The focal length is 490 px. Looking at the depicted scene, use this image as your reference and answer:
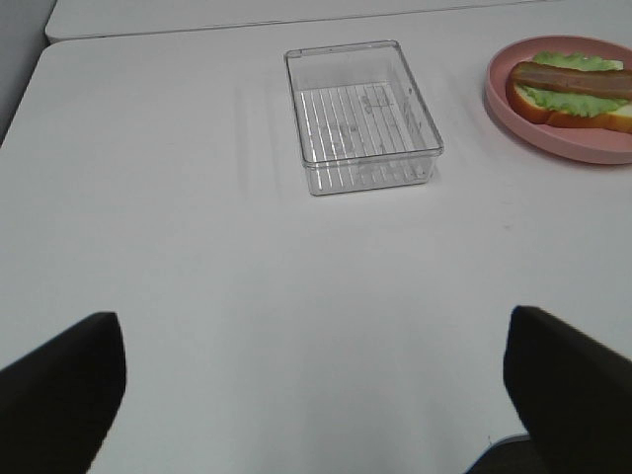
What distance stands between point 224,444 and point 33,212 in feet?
0.98

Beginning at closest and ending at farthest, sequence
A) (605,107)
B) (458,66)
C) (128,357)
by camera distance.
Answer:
(128,357)
(605,107)
(458,66)

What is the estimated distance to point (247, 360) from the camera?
371 millimetres

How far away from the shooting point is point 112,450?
0.33m

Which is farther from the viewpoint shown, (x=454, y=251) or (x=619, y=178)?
(x=619, y=178)

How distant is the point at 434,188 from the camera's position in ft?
1.60

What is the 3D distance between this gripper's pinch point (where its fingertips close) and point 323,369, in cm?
25.8

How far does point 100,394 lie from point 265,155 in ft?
1.40

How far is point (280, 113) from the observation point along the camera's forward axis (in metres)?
0.57

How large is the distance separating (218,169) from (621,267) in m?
0.38

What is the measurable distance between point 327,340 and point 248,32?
1.559 ft

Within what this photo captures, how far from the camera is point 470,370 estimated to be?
1.191ft

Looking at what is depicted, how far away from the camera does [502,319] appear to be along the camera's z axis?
0.39 meters

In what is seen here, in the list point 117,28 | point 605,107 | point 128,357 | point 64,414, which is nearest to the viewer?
point 64,414

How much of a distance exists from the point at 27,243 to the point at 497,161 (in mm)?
463

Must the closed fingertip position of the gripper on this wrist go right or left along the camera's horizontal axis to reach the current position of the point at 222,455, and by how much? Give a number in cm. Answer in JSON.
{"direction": "left", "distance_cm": 6.1}

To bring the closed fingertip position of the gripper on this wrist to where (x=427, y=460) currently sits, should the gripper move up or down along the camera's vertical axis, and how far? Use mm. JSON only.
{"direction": "down", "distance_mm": 130}

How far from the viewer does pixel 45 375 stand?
88 millimetres

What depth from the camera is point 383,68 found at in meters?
0.59

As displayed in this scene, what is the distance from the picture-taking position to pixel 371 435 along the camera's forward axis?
33.4cm

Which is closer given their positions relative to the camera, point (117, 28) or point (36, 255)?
point (36, 255)

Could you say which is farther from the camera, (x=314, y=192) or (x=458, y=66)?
(x=458, y=66)

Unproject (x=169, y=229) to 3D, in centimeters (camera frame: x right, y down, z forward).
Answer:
(-13.5, 1.3, 45.7)

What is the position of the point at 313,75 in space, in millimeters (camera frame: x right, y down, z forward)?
(-1, -168, 586)

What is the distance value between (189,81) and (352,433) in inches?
17.92

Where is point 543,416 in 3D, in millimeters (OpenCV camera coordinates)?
(49, 43, 105)

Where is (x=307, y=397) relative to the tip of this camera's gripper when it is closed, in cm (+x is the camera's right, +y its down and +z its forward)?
(-0.5, 9.9, 23.1)
